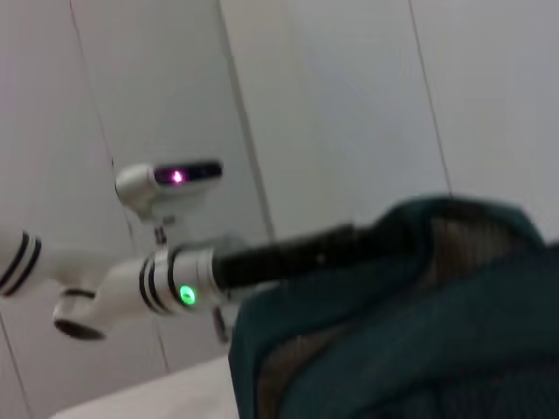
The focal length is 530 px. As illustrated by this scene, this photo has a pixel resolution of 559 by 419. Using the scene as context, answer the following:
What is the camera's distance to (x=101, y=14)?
132.4 cm

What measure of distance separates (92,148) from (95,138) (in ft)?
0.091

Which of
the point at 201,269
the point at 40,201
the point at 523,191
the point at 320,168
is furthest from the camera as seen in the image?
the point at 40,201

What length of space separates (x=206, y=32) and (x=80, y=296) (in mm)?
1035

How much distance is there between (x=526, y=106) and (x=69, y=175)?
1.085 meters

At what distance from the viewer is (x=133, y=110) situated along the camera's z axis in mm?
1350

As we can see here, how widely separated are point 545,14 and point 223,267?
409 mm

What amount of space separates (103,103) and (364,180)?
29.46 inches

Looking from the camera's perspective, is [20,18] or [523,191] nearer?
[523,191]

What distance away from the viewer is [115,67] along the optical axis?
1336mm

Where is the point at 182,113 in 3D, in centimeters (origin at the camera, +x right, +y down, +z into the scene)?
(-26.7, -25.5, 138.1)

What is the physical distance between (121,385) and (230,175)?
0.607m

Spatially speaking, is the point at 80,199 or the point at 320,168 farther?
the point at 80,199

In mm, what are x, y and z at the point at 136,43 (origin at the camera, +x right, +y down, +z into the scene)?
(-376, -426, 1347)

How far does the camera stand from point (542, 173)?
583 mm

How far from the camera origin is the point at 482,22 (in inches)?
23.88

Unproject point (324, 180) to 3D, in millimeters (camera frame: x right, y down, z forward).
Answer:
(80, -64, 1079)

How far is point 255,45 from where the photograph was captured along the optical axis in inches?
48.30

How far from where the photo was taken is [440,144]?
724 millimetres

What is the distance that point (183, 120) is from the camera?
138.2cm

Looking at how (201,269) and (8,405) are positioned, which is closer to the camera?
(201,269)

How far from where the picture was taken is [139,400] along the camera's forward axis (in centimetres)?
65.9

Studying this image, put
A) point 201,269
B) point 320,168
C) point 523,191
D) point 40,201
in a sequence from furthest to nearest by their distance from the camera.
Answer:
point 40,201
point 320,168
point 523,191
point 201,269
